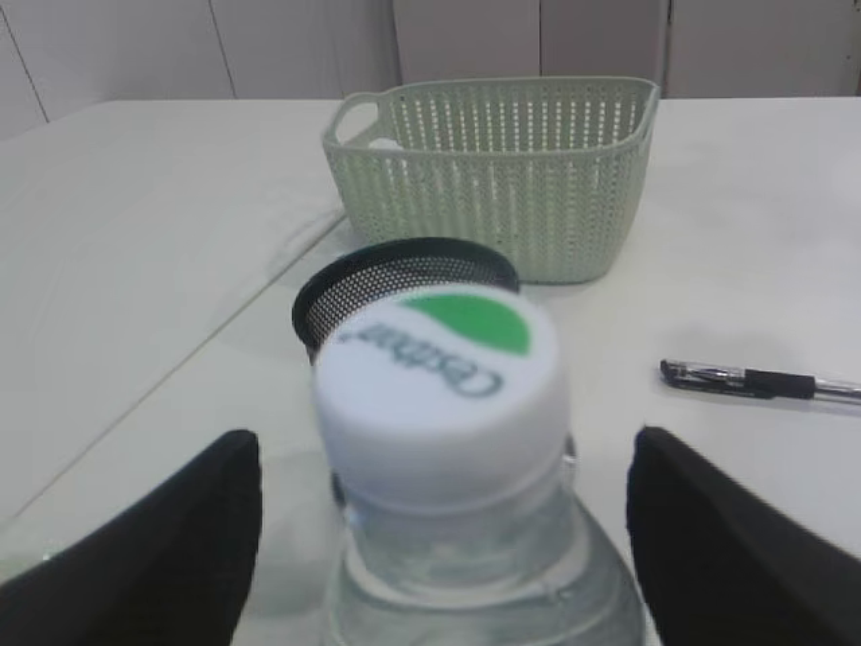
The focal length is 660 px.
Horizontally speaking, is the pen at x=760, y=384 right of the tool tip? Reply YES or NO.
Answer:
YES
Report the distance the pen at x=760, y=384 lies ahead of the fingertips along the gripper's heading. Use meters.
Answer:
~0.179 meters
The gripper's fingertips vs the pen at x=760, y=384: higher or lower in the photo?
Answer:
lower
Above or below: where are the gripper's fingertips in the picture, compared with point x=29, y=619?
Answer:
above
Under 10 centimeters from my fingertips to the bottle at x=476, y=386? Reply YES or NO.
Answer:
YES
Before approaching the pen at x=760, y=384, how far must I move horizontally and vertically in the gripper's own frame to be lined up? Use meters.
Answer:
0.152 meters to the right; 0.076 meters down
